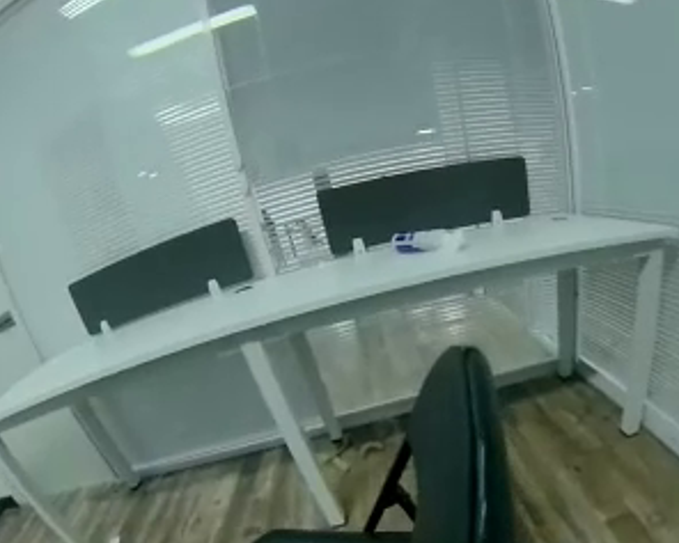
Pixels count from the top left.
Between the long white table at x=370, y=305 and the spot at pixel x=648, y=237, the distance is 0.77m.
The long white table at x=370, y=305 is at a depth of 0.78m.
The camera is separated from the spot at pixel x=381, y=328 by 1.46m.
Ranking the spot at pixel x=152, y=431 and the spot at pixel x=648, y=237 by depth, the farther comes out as the spot at pixel x=152, y=431.
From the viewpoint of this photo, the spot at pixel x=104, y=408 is 1.50m away.
